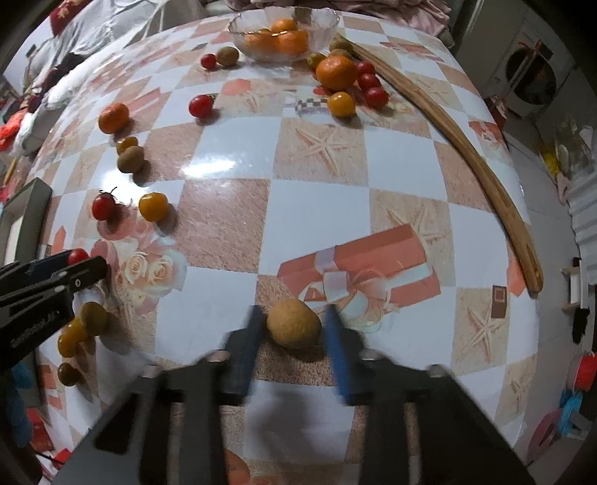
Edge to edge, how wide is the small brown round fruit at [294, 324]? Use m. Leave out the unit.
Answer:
0.029
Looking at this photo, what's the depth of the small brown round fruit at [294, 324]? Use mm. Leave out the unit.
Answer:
104
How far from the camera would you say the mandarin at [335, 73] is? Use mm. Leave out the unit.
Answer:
146
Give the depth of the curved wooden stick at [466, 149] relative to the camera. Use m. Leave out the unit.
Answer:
0.140
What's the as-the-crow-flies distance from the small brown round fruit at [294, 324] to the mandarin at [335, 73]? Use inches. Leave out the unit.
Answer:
7.6
